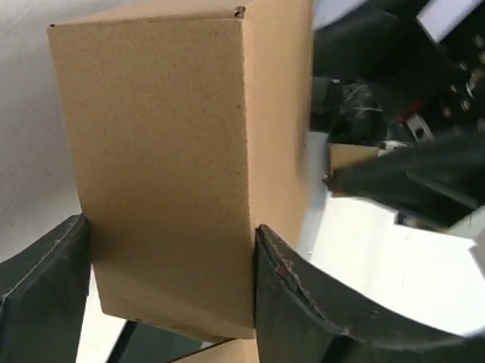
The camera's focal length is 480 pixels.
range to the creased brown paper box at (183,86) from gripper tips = 2.1 in
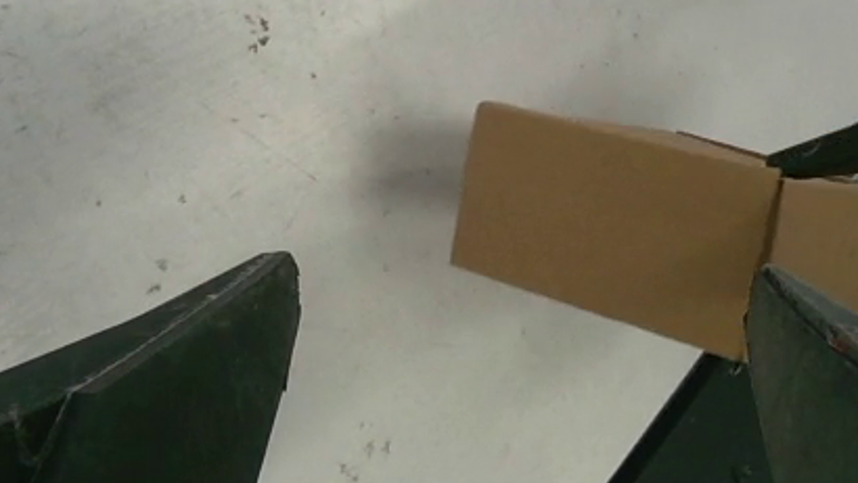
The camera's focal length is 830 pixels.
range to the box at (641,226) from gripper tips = 3.3 in
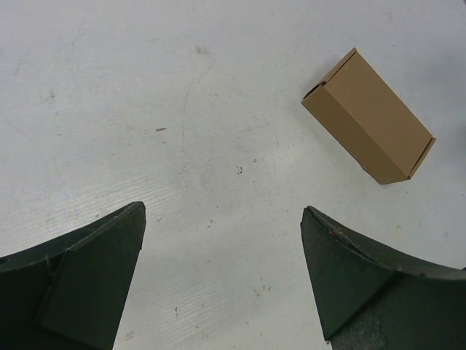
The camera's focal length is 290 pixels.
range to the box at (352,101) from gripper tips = 12.2 in
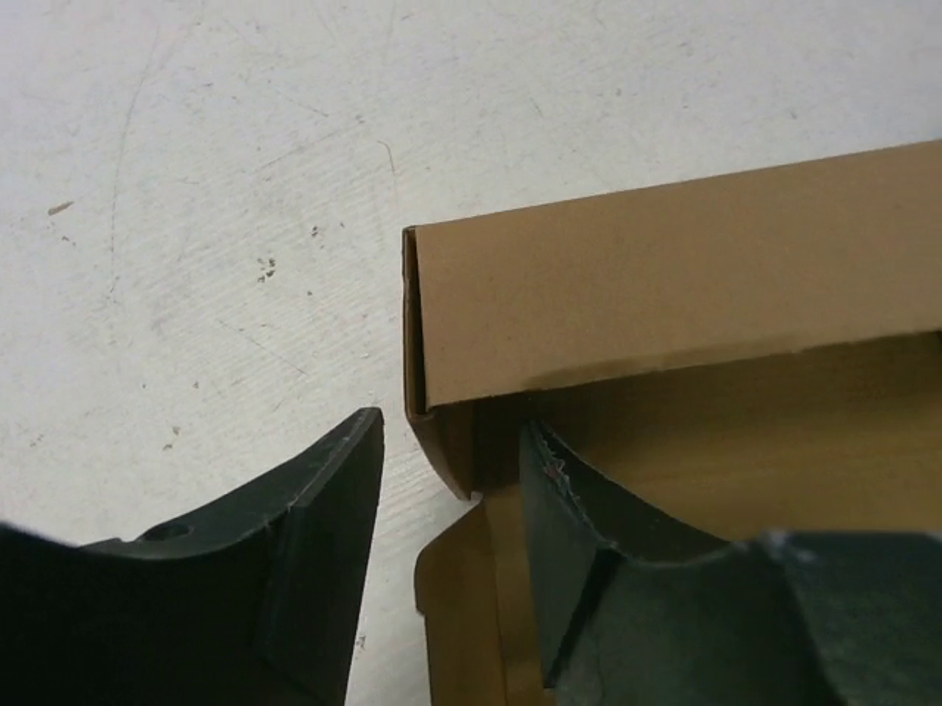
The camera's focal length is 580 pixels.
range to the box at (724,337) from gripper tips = 2.7 in
